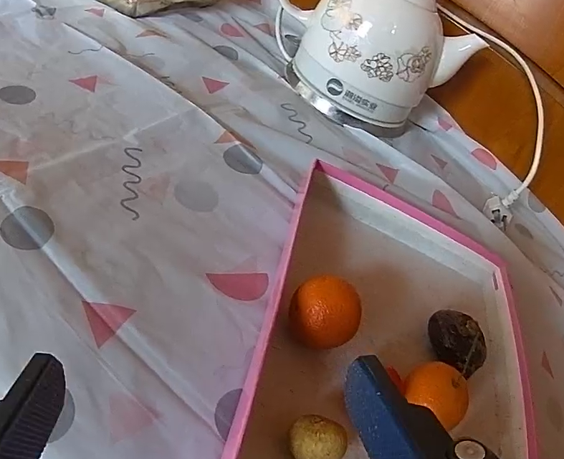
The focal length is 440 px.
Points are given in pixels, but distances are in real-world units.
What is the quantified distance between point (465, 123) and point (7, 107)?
20.41 inches

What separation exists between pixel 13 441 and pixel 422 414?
88 millimetres

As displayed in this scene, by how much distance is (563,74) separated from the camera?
1.431ft

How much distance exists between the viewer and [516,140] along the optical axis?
505mm

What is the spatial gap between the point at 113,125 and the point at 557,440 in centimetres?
43.3

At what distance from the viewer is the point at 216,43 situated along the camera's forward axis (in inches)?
18.34

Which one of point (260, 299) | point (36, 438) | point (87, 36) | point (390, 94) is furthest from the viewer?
point (390, 94)

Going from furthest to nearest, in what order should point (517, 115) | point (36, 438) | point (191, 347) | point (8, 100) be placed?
point (517, 115) > point (8, 100) > point (191, 347) > point (36, 438)

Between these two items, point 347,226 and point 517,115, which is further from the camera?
point 517,115

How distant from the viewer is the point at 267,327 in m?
0.20

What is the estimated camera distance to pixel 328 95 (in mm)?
444

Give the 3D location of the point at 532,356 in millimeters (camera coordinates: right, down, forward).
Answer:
(222, 105, 327)

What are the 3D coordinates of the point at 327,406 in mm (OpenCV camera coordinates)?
(25, 90, 213)

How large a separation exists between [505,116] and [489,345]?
1.073 feet

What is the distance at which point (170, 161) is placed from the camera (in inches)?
11.68

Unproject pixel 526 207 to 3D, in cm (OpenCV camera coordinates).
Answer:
(31.4, -2.8, 49.9)

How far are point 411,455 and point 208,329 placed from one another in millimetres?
154

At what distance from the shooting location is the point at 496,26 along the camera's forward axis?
0.46 meters

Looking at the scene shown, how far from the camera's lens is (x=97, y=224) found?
23.1cm

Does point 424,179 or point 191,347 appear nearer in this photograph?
point 191,347

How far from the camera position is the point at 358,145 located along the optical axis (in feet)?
1.38

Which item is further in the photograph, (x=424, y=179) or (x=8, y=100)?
(x=424, y=179)

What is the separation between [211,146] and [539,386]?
0.33 meters
